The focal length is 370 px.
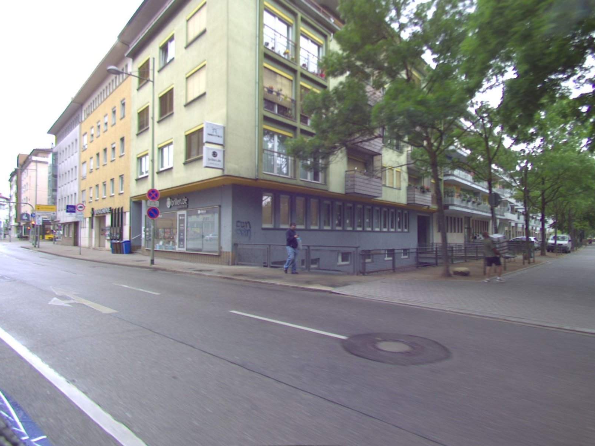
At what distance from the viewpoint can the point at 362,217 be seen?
26.2 metres

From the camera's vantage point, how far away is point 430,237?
118 feet

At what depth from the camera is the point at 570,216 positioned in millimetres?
48440

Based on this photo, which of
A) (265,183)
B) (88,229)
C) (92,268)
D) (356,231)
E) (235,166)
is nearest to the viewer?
(235,166)

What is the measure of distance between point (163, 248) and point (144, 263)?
258 cm

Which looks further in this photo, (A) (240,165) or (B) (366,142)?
(A) (240,165)

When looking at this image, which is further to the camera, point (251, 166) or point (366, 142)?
point (251, 166)

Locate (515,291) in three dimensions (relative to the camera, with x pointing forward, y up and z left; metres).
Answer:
(9.94, -1.80, -5.90)

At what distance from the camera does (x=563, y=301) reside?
28.3ft

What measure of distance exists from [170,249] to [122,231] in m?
8.77

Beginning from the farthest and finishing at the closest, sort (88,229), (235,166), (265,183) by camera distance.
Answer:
1. (88,229)
2. (265,183)
3. (235,166)

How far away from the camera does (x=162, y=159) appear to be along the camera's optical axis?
21480 mm

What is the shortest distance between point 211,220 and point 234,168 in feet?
12.1

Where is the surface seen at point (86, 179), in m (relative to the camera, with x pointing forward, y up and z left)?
(38.23, 4.35, 21.60)

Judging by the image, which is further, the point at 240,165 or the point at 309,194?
the point at 309,194

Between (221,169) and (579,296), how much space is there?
496 inches

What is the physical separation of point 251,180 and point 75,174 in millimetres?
34425

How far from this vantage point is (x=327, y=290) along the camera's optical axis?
22615 millimetres

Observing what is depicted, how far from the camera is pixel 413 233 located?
108 ft

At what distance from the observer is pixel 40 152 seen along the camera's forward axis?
7396 cm

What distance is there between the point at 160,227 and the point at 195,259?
7.98 m

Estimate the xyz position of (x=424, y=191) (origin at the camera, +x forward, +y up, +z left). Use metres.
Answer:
(30.04, 2.53, -10.33)

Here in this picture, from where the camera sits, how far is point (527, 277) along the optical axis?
13811mm
